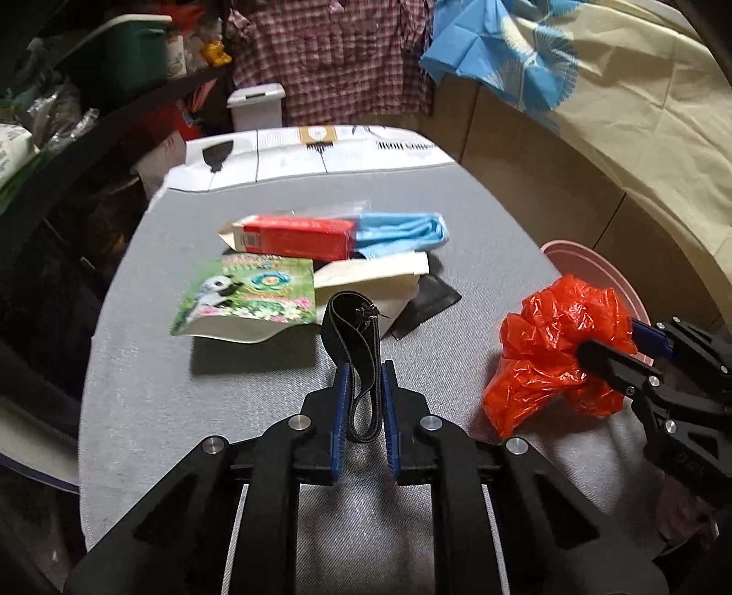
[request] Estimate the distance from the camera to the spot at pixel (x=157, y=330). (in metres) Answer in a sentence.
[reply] Measured from the camera, the spot at pixel (x=157, y=330) is 0.177 meters away.
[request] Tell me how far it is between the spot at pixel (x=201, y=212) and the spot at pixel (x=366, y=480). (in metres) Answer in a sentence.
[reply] A string stretched from the spot at pixel (x=201, y=212) to the spot at pixel (x=366, y=480) would measure 0.313 meters.
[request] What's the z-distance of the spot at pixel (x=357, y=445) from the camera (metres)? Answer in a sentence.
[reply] By my estimate, the spot at pixel (x=357, y=445) is 0.150 meters from the camera.
